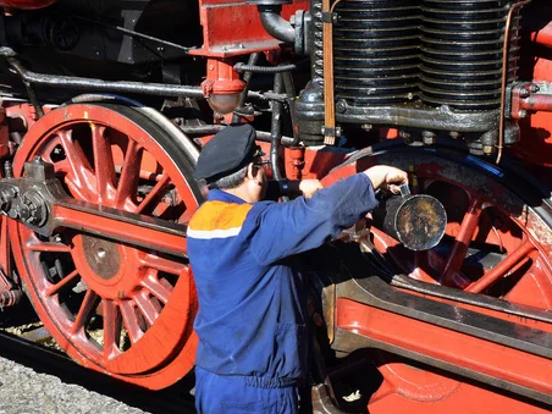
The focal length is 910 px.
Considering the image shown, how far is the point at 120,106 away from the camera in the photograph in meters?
3.99

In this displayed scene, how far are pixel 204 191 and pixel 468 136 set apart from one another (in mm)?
1421

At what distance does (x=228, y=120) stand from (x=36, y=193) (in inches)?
41.3

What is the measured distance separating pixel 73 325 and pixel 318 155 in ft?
5.03

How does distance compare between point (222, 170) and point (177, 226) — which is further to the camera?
point (177, 226)

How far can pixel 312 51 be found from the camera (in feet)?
9.30

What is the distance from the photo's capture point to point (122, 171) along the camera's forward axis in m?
4.08

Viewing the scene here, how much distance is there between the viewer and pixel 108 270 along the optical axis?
415 cm

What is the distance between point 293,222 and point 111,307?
174 cm

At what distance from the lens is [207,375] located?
3.27 m

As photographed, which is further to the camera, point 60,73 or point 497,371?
point 60,73

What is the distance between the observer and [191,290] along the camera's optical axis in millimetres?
3691

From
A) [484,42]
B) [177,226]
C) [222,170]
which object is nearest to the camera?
[484,42]

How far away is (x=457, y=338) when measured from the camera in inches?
113

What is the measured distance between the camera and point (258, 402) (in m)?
3.14

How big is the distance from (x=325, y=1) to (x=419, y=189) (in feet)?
3.21

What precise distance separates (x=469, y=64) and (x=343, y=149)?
114cm

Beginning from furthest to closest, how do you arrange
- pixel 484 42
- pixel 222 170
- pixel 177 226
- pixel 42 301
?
1. pixel 42 301
2. pixel 177 226
3. pixel 222 170
4. pixel 484 42

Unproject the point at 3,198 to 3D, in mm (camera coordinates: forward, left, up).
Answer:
(4319, 1276, 40)

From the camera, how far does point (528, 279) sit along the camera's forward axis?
325 cm

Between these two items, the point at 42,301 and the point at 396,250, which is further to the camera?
the point at 42,301

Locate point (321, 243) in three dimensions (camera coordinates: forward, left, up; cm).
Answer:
(275, -14, -11)

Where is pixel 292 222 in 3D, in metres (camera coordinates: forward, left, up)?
(2.76, -0.05, -0.05)
